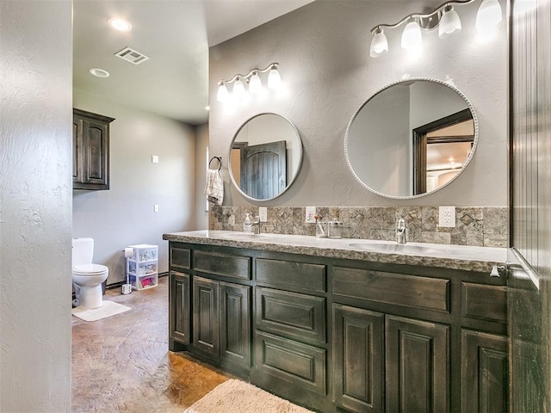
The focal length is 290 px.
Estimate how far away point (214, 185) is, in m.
2.59
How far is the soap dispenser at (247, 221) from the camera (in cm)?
240.0
